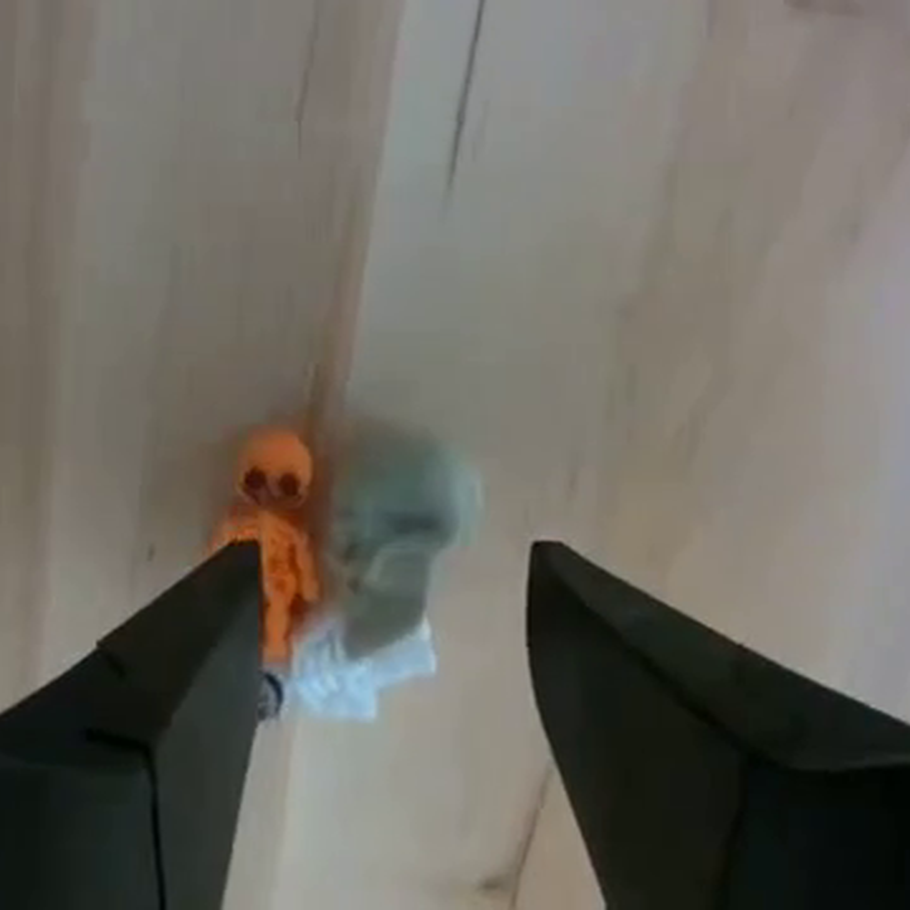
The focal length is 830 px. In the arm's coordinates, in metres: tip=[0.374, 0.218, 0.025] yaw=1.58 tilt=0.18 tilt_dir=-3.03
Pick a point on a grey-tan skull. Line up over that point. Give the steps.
Grey-tan skull: pixel (390, 519)
Going straight down, the gripper lands at: (408, 567)
Offset right in the picture: about -0.002 m
Offset up in the picture: about 0.007 m
Picture right, in the arm's axes = (cos(yaw), sin(yaw)) = (cos(1.58), sin(1.58)) = (-0.009, 1.000)
Picture up, in the arm's axes = (-sin(yaw), cos(yaw)) = (-1.000, -0.009)
Move = offset right * picture right + offset up * picture up = -0.002 * (-0.009, 1.000) + 0.007 * (-1.000, -0.009) = (-0.007, -0.002) m
New position = tip + move = (0.374, 0.218) + (-0.007, -0.002) = (0.367, 0.216) m
Length of the move = sqrt((-0.007)^2 + (-0.002)^2) = 0.007 m
Lined up before moving (within 0.02 m)? 0.007 < 0.02, so yes
